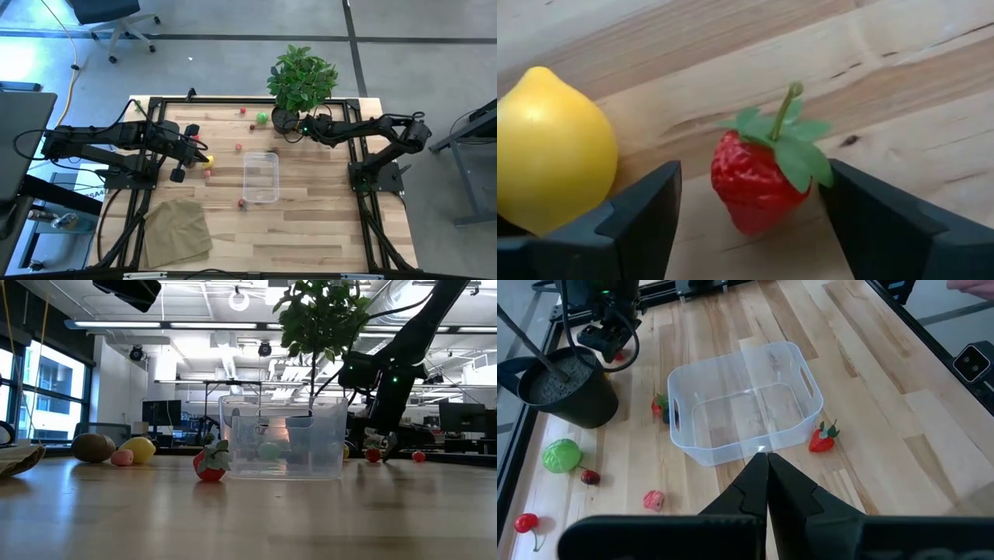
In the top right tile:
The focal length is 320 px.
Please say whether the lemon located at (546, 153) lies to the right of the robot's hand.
No
